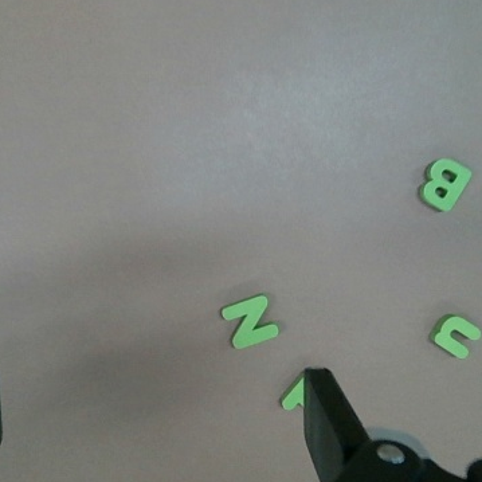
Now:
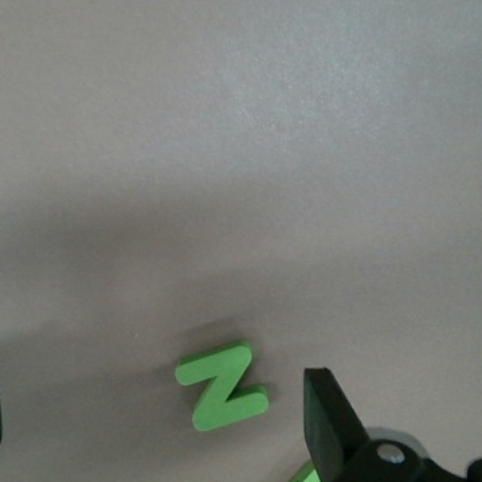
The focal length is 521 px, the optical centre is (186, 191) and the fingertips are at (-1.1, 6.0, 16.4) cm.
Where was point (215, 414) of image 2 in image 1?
[247, 337]
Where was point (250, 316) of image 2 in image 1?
[266, 278]
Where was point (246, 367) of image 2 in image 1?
[264, 308]
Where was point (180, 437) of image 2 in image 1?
[225, 355]
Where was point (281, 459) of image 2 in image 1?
[287, 369]
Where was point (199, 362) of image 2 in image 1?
[236, 305]
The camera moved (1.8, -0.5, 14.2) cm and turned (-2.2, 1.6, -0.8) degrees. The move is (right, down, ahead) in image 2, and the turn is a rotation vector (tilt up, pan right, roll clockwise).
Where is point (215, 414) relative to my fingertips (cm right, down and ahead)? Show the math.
Same point in image 1: (247, 337)
Lens distortion: small
Corrected for the turn = (247, 337) rotated by (2.2, -1.6, 0.8) degrees = (230, 316)
Parallax in y = 316 - 414 = -98 px
Pixels from centre = 316 - 191 = 125 px
Depth = (focal length * move down - pixels from centre * move ahead) / parallax = (521 * (-0.5) - 125 * 14.2) / (-98) = (-260.5 - 1775) / (-98) = -2035.5 / (-98) = 20.8 cm
Right of the camera = (x - centre x) * depth / focal length = (215 - 186) * 20.8 / 521 = 1.2 cm
Down from the camera = (y - centre y) * depth / focal length = (414 - 191) * 20.8 / 521 = 8.9 cm
From the fingertips = (right, down, depth) - fingertips = (1.2, 8.9, 20.8) - (-1.1, 6.0, 16.4) = (2.3, 2.9, 4.4) cm
Between the fingers? no
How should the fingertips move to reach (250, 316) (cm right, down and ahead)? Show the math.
Same point in image 1: (266, 278)
Lens distortion: small
Corrected for the turn = (266, 278) rotated by (2.2, -1.6, 0.8) degrees = (250, 258)
Parallax in y = 258 - 316 = -58 px
Pixels from centre = 258 - 191 = 67 px
Depth = (focal length * move down - pixels from centre * move ahead) / parallax = (521 * (-0.5) - 67 * 14.2) / (-58) = (-260.5 - 951.4) / (-58) = -1211.9 / (-58) = 20.9 cm
Right of the camera = (x - centre x) * depth / focal length = (250 - 186) * 20.9 / 521 = 2.6 cm
Down from the camera = (y - centre y) * depth / focal length = (316 - 191) * 20.9 / 521 = 5.0 cm
From the fingertips = (right, down, depth) - fingertips = (2.6, 5.0, 20.9) - (-1.1, 6.0, 16.4) = (3.7, -1.0, 4.5) cm
Between the fingers? no
